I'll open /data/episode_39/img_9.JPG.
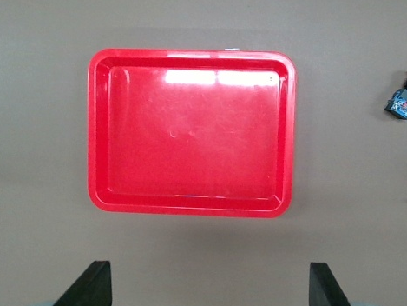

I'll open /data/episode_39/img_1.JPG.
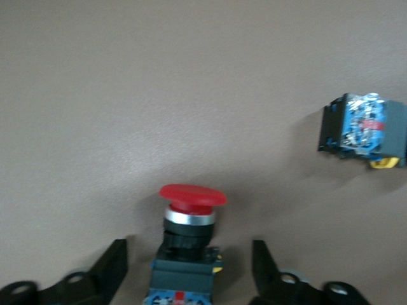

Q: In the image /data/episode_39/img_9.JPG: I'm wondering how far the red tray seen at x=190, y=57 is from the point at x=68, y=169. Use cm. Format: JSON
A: {"value_cm": 28.7}
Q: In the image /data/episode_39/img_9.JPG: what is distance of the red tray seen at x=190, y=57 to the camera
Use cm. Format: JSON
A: {"value_cm": 52.7}
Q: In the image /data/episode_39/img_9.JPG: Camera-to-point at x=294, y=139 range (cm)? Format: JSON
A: {"value_cm": 54.6}
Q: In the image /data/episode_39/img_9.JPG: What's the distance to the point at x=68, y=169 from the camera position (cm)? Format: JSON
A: {"value_cm": 59.9}
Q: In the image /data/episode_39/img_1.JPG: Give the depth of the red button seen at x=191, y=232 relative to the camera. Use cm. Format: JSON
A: {"value_cm": 13.0}
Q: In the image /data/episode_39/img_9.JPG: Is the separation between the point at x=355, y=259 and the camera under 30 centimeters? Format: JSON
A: {"value": false}
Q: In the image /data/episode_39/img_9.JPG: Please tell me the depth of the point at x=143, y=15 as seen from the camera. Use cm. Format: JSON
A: {"value_cm": 55.6}
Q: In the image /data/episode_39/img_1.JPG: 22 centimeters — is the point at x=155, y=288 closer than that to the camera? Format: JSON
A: {"value": true}
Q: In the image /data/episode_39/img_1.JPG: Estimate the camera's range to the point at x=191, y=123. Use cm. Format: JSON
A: {"value_cm": 16.4}
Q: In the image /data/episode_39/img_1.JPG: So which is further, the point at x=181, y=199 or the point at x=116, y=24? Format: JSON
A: {"value": "point at x=116, y=24"}
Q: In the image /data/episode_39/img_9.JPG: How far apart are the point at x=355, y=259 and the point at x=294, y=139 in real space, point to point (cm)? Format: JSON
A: {"value_cm": 22.9}
